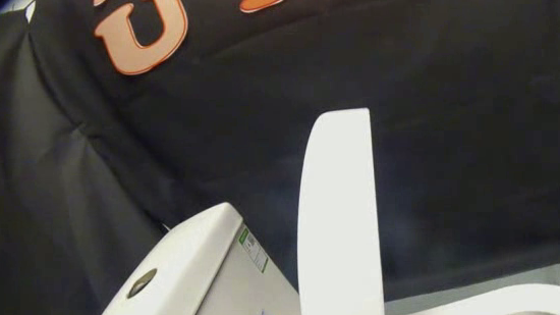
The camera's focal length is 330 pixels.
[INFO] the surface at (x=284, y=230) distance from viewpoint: 107.7cm
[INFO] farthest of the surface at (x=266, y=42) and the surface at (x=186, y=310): the surface at (x=266, y=42)
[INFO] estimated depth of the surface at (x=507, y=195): 86.6cm
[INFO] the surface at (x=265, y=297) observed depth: 44.1cm
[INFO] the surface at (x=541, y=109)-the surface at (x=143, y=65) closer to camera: the surface at (x=541, y=109)
